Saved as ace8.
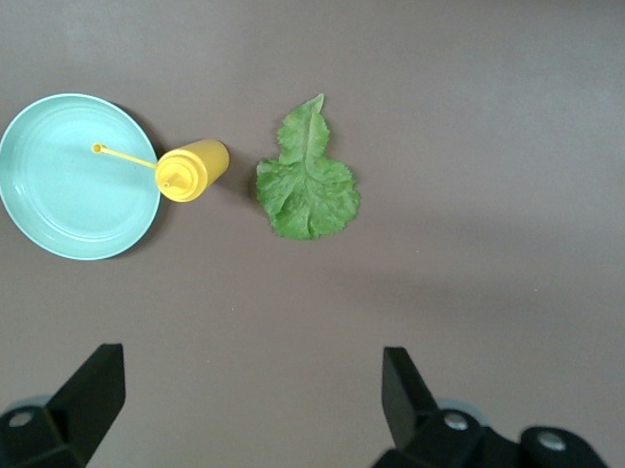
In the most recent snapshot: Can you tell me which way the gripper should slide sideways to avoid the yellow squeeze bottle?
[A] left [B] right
B
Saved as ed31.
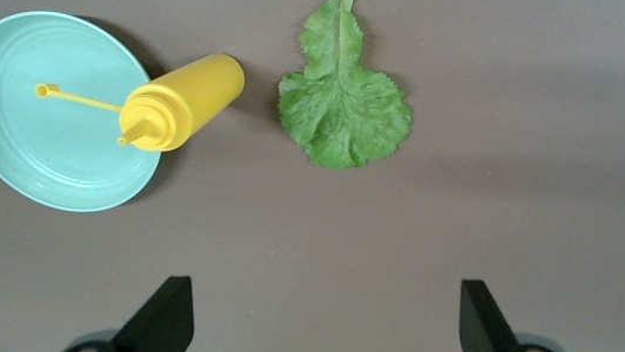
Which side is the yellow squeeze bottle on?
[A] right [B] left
B
